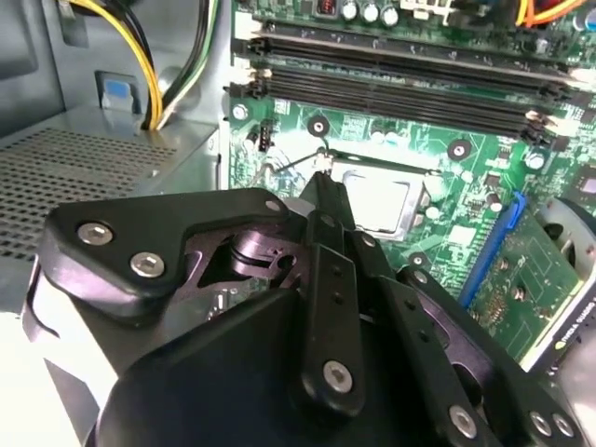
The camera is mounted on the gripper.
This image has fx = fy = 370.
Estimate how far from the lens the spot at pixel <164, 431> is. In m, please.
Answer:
0.050m
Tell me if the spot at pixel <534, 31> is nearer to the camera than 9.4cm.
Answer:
no
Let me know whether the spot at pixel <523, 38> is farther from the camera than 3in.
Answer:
yes
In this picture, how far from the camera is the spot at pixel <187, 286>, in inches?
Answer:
3.8in
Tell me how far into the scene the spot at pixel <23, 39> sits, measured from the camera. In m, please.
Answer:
0.189m
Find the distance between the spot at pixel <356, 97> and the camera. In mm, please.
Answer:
182mm
